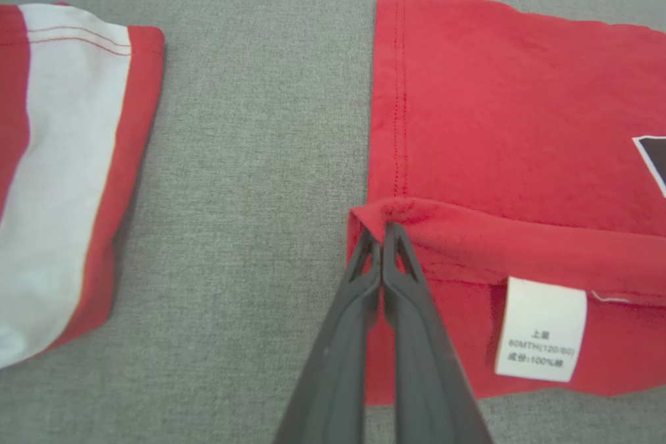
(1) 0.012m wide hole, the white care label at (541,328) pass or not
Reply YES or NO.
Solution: NO.
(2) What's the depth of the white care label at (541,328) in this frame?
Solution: Approximately 0.099m.
